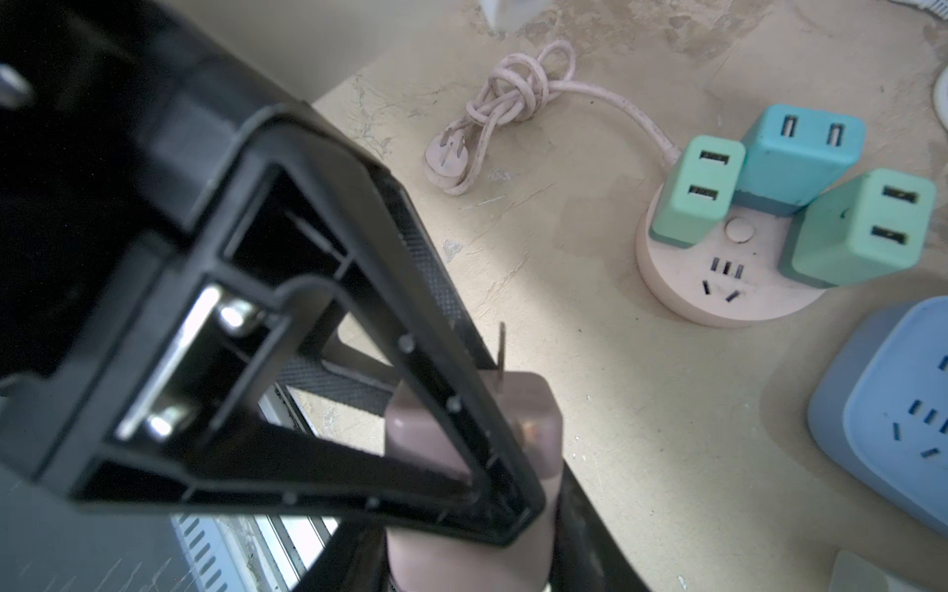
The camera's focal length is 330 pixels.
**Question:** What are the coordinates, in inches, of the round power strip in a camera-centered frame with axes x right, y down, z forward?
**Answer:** [5.7, -0.2, 7.6]

